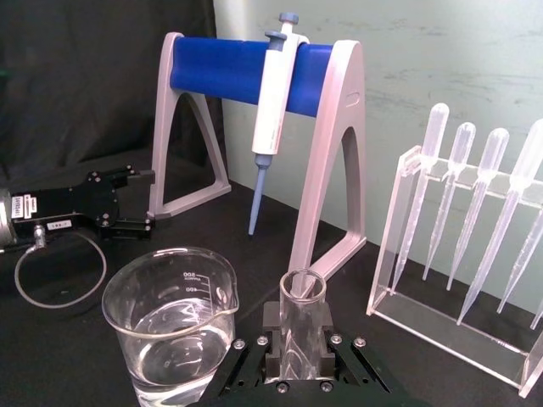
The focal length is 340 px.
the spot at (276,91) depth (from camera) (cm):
33
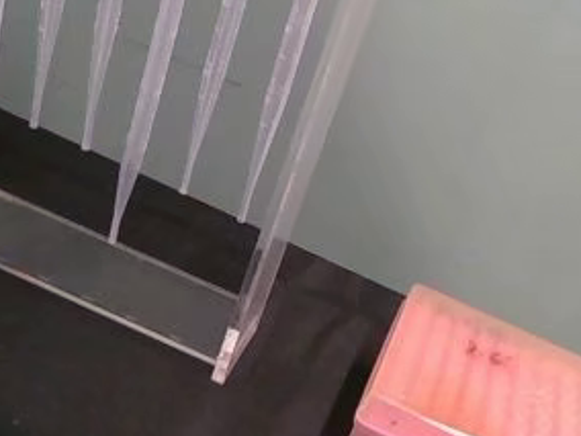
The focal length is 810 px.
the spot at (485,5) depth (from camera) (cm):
64
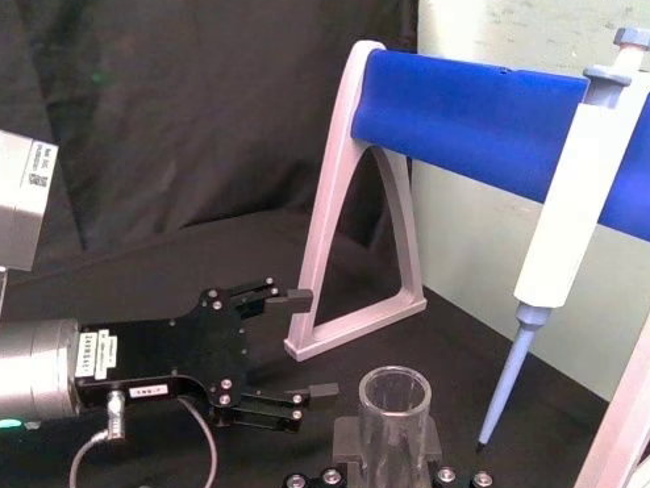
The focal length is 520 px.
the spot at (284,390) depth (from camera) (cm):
46
